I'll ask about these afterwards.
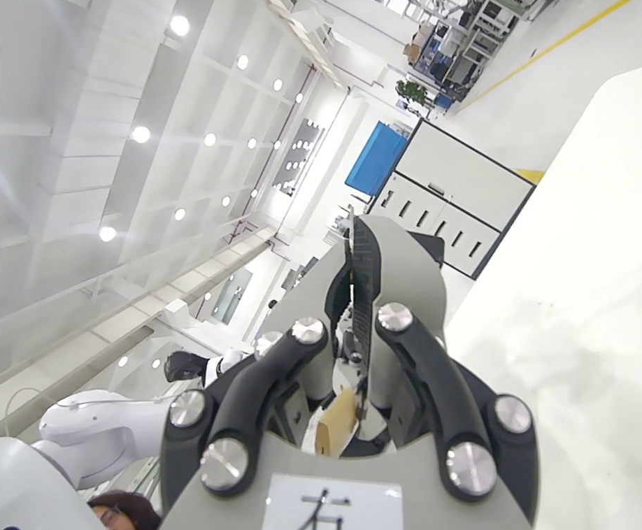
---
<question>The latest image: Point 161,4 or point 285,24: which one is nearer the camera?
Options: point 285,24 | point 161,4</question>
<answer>point 161,4</answer>
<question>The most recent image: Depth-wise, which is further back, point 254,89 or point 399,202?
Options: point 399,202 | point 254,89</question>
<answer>point 254,89</answer>
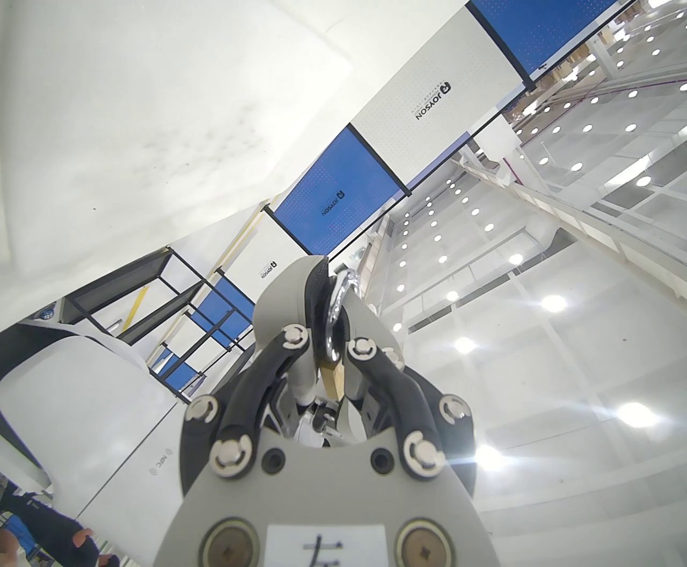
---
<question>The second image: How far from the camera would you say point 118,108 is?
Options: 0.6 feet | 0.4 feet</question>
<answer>0.4 feet</answer>
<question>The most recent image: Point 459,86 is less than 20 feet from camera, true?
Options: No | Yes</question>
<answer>Yes</answer>
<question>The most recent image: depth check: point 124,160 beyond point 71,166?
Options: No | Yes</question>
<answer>Yes</answer>
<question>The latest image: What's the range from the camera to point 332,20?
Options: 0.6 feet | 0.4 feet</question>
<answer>0.6 feet</answer>
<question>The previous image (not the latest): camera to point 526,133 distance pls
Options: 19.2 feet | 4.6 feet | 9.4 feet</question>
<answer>9.4 feet</answer>
